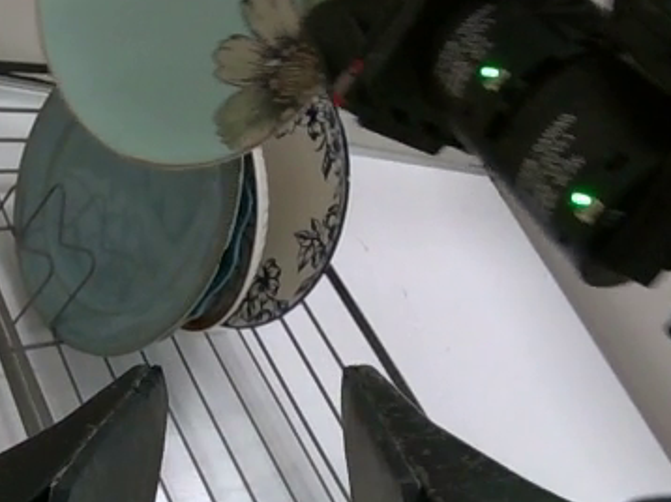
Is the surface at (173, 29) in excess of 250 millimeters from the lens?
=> Yes
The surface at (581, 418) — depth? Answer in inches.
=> Approx. 31.3 inches
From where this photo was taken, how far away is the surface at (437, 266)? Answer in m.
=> Approx. 0.846 meters
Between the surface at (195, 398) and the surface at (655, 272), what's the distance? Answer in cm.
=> Approx. 40.0 centimeters
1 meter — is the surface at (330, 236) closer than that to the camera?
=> Yes
